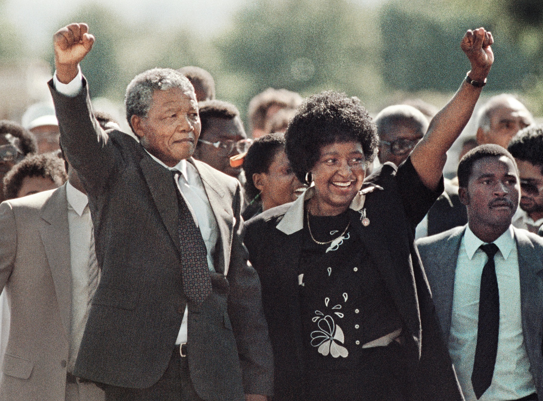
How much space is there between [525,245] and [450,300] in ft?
1.61

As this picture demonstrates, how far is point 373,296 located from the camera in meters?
8.59

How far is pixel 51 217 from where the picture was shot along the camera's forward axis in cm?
902

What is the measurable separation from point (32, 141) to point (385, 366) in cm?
565

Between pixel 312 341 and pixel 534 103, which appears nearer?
pixel 312 341

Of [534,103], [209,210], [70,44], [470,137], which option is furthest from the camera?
[534,103]

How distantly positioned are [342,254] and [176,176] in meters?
0.94

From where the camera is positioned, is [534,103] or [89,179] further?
[534,103]

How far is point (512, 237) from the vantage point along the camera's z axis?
963 cm

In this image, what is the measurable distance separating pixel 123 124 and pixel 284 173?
498 inches

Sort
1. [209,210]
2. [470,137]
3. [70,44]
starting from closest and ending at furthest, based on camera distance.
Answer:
[70,44]
[209,210]
[470,137]

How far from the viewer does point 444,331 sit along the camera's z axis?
30.7 feet

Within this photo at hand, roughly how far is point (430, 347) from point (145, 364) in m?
1.54

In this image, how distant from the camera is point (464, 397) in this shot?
917 cm

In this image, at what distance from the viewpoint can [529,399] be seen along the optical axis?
9.08 metres

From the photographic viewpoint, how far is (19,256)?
884 centimetres

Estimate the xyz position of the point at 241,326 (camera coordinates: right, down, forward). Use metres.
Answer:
(-0.14, 0.58, 8.57)

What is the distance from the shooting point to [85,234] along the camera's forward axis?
30.0 ft

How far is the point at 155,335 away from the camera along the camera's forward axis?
25.8 ft

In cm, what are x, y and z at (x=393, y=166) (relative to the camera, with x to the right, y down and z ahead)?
(61, -17, 924)

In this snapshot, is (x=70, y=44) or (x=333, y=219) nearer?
(x=70, y=44)

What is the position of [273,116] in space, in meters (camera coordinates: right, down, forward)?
(0.02, -0.77, 17.05)

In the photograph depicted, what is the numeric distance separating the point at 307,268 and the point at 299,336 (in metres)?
0.37
